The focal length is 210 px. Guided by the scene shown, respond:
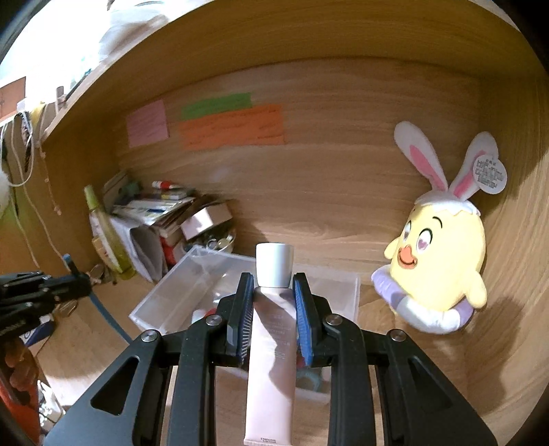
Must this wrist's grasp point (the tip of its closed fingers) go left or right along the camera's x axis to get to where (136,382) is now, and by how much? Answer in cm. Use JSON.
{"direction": "left", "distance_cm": 4.3}

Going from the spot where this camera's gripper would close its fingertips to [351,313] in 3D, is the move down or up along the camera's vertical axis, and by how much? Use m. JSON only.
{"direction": "down", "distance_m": 0.060}

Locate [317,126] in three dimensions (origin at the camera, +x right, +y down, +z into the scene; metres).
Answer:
(0.069, -0.151, 0.283)

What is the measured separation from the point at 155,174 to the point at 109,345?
37.8 cm

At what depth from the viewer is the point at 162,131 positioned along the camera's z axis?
369mm

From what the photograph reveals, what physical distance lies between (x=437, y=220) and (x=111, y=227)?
532mm

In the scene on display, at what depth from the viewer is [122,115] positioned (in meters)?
0.374

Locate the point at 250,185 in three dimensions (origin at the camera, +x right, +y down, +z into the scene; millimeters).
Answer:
(-36, -77, 372)

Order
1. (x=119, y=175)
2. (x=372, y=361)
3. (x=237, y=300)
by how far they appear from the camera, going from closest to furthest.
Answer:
(x=372, y=361)
(x=237, y=300)
(x=119, y=175)

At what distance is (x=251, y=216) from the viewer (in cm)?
40.7

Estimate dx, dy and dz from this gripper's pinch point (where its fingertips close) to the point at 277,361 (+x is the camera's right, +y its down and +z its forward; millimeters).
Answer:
(2, 30, -38)

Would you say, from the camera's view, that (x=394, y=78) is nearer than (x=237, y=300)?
No

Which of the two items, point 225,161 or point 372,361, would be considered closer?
point 372,361

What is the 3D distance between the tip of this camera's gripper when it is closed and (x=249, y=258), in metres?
0.174

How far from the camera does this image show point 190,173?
401 millimetres

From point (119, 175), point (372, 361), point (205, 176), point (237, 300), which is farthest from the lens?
point (119, 175)

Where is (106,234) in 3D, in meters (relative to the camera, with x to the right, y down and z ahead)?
(-0.327, 0.014, 0.329)

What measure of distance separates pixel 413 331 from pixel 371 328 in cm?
7.0

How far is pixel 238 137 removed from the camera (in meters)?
0.331

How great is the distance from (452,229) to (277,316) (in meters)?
0.213

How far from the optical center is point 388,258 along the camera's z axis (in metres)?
0.323

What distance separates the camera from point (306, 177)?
0.332m

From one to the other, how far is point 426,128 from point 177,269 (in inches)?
16.77

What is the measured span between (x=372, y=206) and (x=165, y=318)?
36.7cm

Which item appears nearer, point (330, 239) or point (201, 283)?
point (201, 283)

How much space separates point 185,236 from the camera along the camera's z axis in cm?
39.6

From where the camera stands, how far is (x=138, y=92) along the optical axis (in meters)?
0.245
